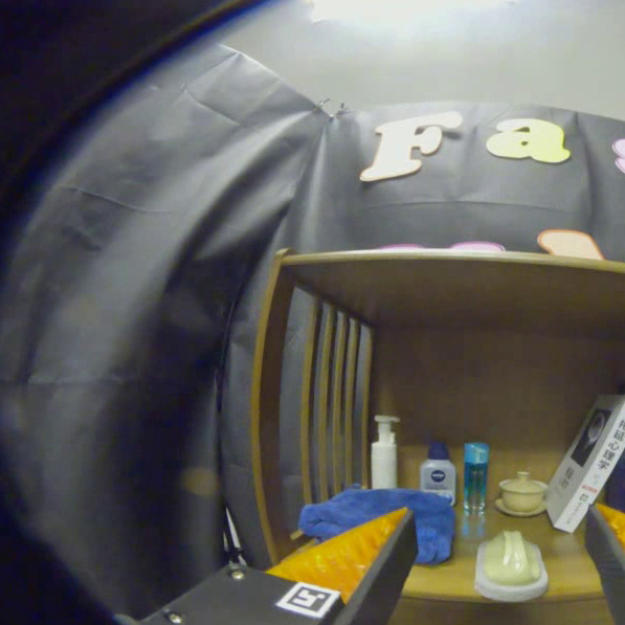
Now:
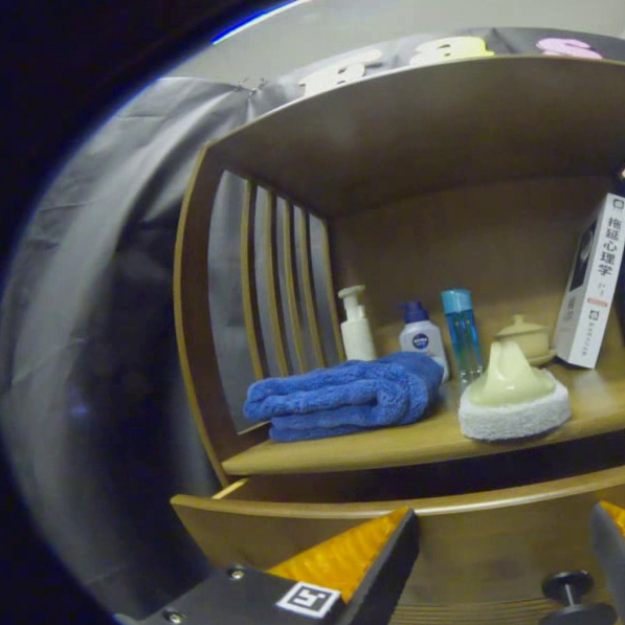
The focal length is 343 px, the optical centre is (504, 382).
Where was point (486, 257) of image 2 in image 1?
[508, 405]
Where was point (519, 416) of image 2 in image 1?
[515, 592]
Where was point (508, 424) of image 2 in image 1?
[507, 595]
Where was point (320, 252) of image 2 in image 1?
[364, 362]
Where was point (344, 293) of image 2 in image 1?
[381, 420]
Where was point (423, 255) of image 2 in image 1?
[455, 391]
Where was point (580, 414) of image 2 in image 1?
[555, 588]
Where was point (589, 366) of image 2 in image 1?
[570, 531]
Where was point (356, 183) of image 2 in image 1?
[414, 315]
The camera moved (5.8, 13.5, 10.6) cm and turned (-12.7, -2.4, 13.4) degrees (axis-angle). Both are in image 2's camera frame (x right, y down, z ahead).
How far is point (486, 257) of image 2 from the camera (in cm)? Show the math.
Match in image 1: (508, 405)
Lens distortion: too large to triangulate
Estimated depth ≈ 52.1 cm
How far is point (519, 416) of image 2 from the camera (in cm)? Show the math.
Match in image 1: (515, 592)
Lens distortion: too large to triangulate
Estimated depth ≈ 20.1 cm
